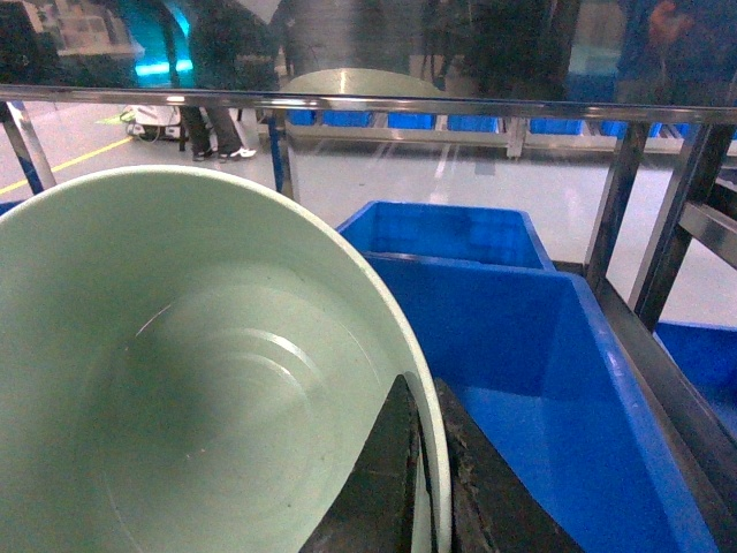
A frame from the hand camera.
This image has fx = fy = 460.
Prompt: distance camera the green bowl @ column 196, row 380
Roughly is fine. If something is missing from the image, reply "unknown".
Response: 128 mm

